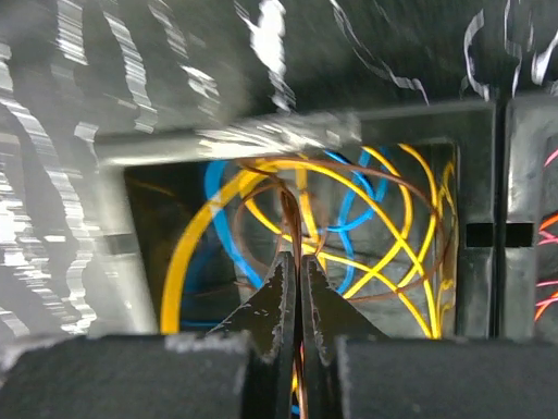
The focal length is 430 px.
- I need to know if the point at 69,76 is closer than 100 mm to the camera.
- Nope.
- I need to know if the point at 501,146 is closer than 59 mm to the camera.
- Nope.
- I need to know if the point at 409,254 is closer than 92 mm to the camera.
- Nope.
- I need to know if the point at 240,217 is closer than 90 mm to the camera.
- Nope.
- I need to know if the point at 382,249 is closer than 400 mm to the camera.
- Yep.
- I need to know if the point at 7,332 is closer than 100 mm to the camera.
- Nope.
